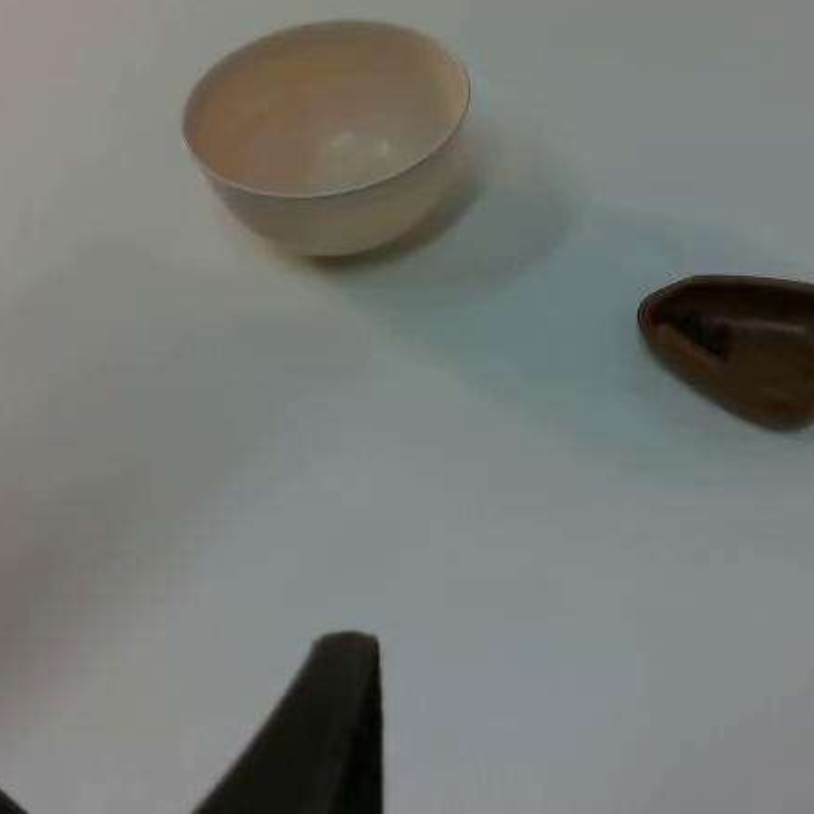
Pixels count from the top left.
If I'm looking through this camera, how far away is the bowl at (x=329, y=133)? 63.0cm
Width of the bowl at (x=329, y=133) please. 13.6cm
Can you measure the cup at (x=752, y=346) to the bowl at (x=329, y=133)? 26.7cm
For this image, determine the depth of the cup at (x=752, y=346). 50.9cm
